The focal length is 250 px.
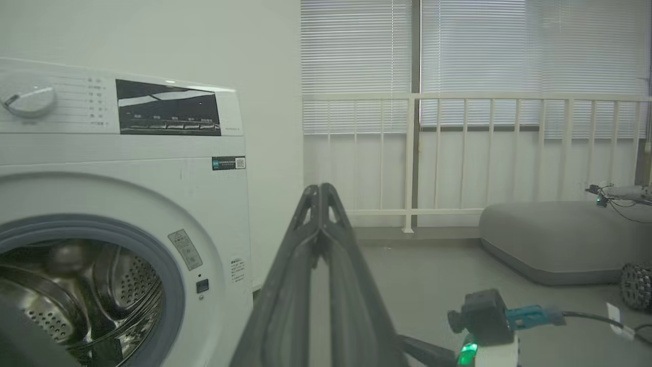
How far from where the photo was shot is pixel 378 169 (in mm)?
1606

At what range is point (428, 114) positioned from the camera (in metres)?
1.497

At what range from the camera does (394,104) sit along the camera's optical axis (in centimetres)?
149.9

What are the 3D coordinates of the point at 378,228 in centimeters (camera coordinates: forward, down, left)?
(167.1, 34.8, -36.3)

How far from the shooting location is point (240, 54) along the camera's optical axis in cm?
102.1

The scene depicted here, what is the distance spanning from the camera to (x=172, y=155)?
404mm

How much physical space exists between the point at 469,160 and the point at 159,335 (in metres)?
1.649

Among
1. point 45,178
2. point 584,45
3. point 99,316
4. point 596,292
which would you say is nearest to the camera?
point 45,178

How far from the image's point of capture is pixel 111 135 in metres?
0.350

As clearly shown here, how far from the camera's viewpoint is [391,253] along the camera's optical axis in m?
1.494

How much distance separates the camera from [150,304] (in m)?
0.434

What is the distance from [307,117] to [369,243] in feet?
3.005

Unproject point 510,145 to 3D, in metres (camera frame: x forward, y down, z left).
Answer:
(1.466, -0.186, -1.115)

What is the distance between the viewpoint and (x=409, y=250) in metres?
1.509

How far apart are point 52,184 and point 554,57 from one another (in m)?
2.121

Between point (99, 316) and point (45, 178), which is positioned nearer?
point (45, 178)

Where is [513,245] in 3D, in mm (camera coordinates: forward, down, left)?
(1192, 340, -923)

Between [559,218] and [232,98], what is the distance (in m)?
1.374

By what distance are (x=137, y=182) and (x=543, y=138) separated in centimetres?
191.6

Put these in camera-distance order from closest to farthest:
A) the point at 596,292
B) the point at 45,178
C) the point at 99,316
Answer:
the point at 45,178, the point at 99,316, the point at 596,292

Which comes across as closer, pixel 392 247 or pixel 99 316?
pixel 99 316

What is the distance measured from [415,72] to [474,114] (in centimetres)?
43.1
